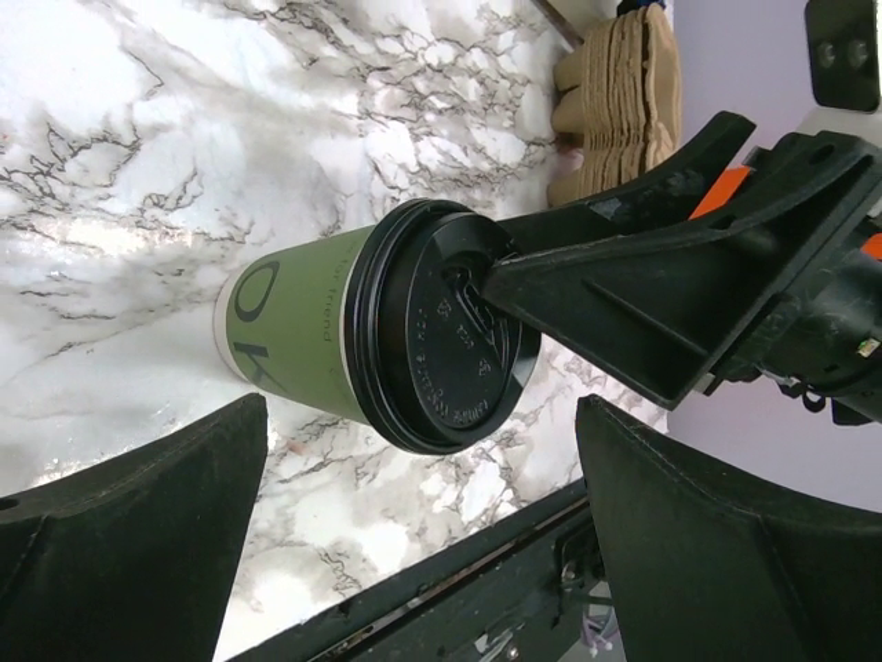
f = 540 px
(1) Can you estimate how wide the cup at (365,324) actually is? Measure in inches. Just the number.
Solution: 3.0
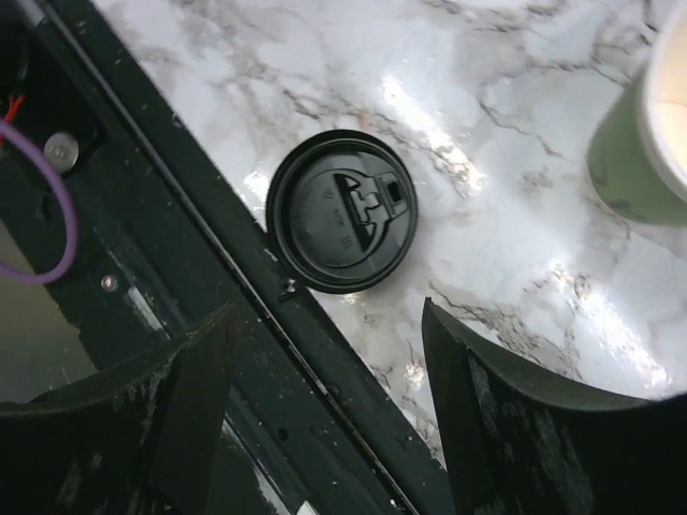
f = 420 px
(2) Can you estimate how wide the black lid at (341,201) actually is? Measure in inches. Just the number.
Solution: 3.5
